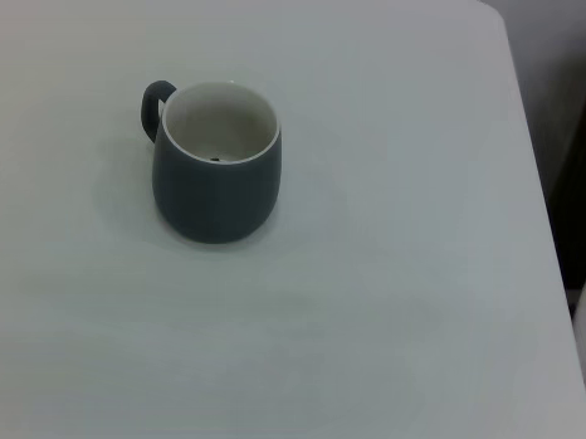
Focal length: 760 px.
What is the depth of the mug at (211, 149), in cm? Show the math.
True span ≈ 10.9 cm
Endpoints: (211, 83), (211, 242)
Span in pixels = 242 − 83 = 159 px
Distance from the camera = focal length × true span ÷ span in pixels = 760 × 10.9 ÷ 159 = 52.1 cm
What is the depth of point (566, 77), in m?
0.821
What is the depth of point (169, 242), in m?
0.553
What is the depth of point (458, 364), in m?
0.526
